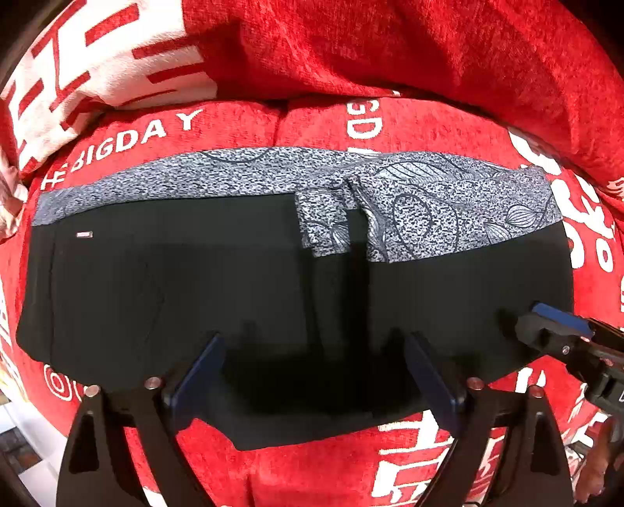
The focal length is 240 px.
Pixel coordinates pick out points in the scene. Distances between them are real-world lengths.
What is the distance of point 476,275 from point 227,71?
10.57 inches

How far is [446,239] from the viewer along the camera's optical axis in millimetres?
144

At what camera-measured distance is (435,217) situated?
0.142m

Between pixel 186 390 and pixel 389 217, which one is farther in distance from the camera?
pixel 389 217

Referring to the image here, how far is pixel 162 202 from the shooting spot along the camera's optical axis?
0.154 meters

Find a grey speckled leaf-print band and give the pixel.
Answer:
(429, 195)

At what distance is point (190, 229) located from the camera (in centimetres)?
15.2

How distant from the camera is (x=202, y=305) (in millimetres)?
142

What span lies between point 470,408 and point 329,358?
9.2 cm

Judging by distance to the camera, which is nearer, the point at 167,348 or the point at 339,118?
the point at 167,348

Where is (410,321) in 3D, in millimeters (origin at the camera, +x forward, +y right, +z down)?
(139, 61, 34)

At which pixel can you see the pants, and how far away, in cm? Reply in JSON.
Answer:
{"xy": [195, 281], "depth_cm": 14.5}

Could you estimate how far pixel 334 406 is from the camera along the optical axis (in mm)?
130

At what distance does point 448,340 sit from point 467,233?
7.5 cm

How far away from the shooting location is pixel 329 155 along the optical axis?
0.154 metres

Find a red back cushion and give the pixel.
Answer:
(390,47)

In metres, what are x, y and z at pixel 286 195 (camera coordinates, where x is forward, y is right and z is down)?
(0.160, -0.018, -0.048)

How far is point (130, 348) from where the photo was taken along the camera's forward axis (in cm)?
13.0

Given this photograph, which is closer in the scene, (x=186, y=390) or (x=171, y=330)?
(x=186, y=390)

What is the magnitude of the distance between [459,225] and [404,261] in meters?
0.050

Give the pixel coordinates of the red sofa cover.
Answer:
(312, 468)
